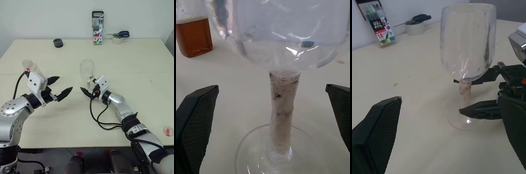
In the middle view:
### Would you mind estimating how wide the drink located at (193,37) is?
approximately 0.057 m

